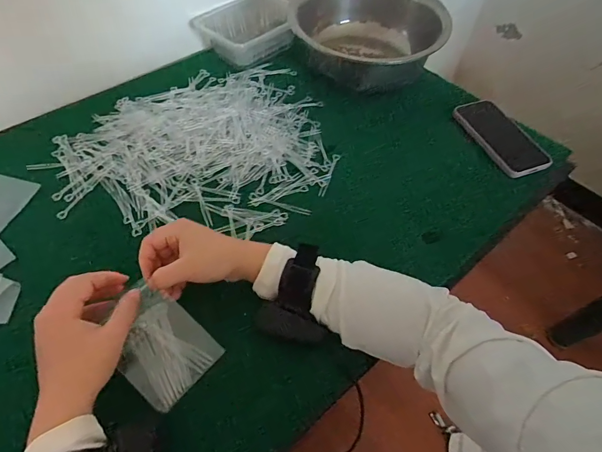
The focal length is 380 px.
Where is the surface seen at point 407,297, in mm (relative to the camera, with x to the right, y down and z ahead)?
(102, 68, 361)

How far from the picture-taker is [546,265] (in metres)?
1.112

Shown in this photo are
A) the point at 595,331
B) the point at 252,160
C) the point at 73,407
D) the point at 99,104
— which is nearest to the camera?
the point at 73,407

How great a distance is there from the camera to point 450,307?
35.8cm

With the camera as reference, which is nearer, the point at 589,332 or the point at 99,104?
the point at 99,104

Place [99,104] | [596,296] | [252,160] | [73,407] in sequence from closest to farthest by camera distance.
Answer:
[73,407], [252,160], [99,104], [596,296]

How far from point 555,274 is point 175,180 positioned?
1.090m

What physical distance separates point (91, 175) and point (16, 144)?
0.585ft

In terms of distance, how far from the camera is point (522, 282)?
1253 mm

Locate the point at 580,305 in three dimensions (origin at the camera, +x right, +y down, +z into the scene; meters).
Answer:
(0.801, 0.227, 1.080)

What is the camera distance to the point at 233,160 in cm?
54.4

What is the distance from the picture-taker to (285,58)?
68.9 cm

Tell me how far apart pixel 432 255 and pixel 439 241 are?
1.18 inches

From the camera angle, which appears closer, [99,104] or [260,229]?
[260,229]

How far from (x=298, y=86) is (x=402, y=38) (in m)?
0.209

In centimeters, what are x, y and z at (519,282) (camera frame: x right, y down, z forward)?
(73.4, 18.9, 127.0)

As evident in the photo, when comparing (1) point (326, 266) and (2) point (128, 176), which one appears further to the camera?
(2) point (128, 176)

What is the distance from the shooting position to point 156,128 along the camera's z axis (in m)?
0.563

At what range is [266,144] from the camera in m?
0.561

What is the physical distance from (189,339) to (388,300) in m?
0.206

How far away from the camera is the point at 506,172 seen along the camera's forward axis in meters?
0.550

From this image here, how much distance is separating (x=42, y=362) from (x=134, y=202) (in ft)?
0.771

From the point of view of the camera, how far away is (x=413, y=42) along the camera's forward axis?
2.178 ft
